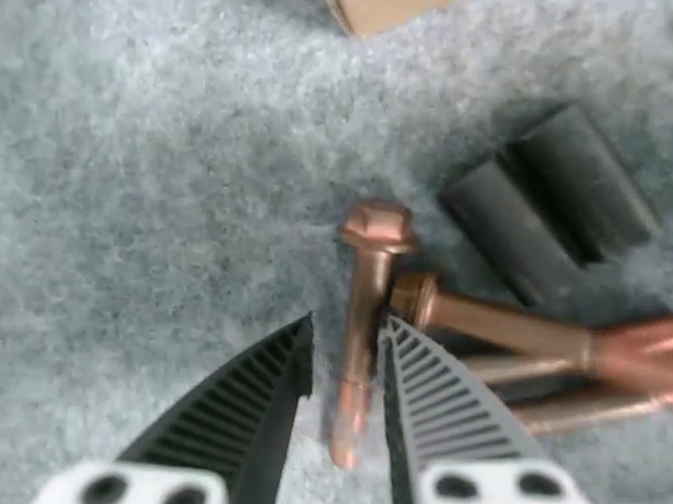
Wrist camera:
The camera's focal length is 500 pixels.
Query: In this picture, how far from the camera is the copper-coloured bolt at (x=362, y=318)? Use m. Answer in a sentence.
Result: The distance from the camera to the copper-coloured bolt at (x=362, y=318) is 0.124 m.
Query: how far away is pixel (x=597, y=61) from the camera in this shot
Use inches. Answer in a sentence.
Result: Pixel (x=597, y=61) lies at roughly 4.5 in from the camera.
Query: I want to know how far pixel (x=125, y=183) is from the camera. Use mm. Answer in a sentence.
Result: The depth of pixel (x=125, y=183) is 133 mm.
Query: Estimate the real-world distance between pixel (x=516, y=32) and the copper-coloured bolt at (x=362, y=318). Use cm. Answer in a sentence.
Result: The distance from pixel (x=516, y=32) to the copper-coloured bolt at (x=362, y=318) is 7.6 cm.
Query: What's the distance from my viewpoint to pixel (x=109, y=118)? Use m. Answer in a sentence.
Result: From the lens, pixel (x=109, y=118) is about 0.130 m away.
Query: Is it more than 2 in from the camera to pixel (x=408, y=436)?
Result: Yes.
